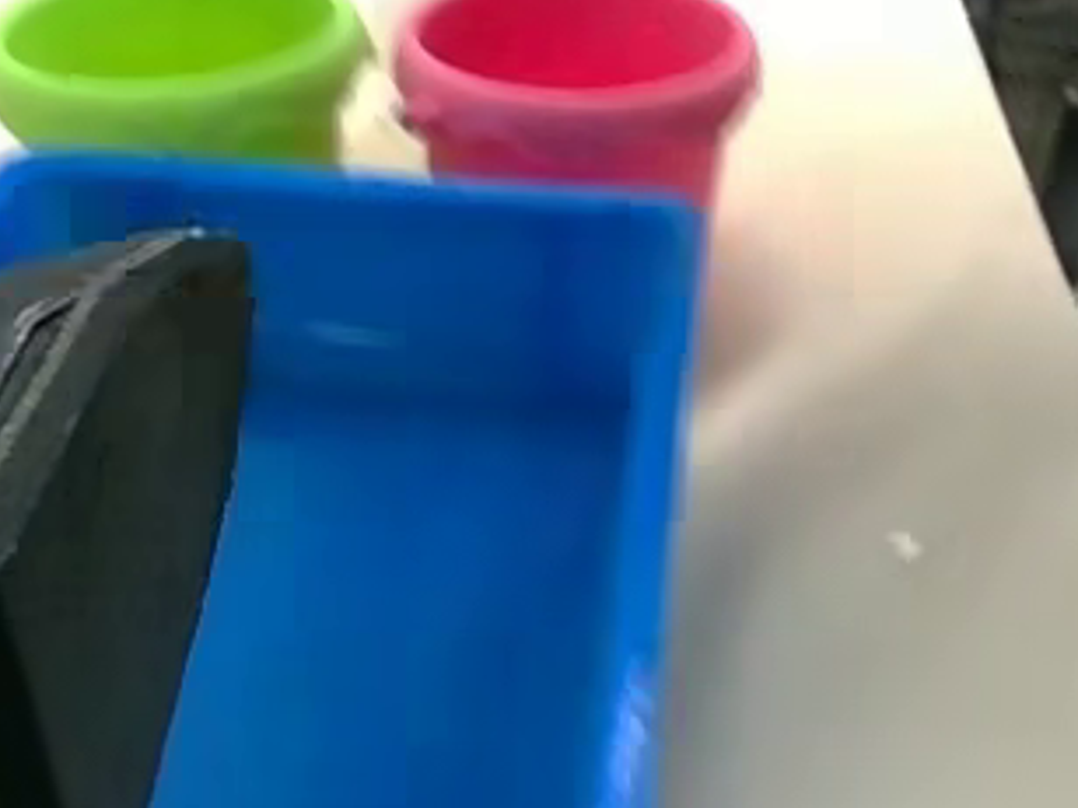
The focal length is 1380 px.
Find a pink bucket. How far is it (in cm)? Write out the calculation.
Location: (642, 110)
Edge pixels: (396, 55), (747, 98)
Apparent span = sqrt((747 - 396)^2 + (98 - 55)^2) = 354 px
Real span ≈ 10.4 cm
Distance from the camera = focal length * real span / apparent span = 1380 * 10.4 / 354 = 40.5 cm
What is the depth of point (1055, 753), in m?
0.316
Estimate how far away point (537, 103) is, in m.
0.384
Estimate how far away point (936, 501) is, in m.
0.387
